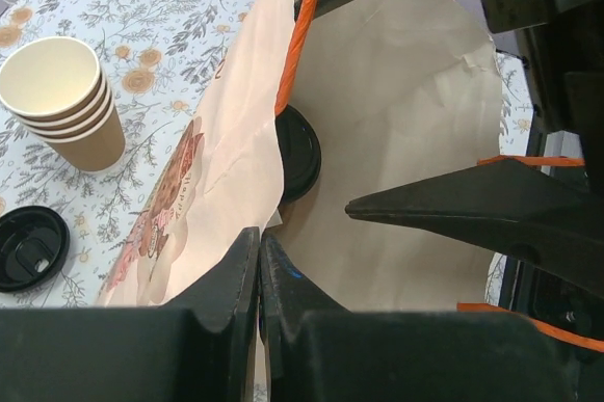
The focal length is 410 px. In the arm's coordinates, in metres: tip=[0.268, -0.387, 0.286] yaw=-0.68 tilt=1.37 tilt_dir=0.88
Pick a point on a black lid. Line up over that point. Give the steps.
Black lid: pixel (23, 249)
Going straight down, the gripper lands at: (254, 343)
Gap right in the image: about -0.235 m
Gap up in the image: about 0.087 m
Image right, in the arm's axes = (cos(yaw), sin(yaw)) = (cos(-0.68), sin(-0.68)) = (0.778, -0.629)
Image up, in the arm's axes = (-sin(yaw), cos(yaw)) = (0.629, 0.778)
Move = gap right * image right + gap up * image up = -0.235 * (0.778, -0.629) + 0.087 * (0.629, 0.778) = (-0.128, 0.216) m
New position = tip + move = (0.268, -0.387) + (-0.128, 0.216) = (0.140, -0.171) m
Distance to move = sqrt((-0.128)^2 + 0.216^2) = 0.251 m
Lined up before moving (within 0.02 m)? 0.251 >= 0.02, so no
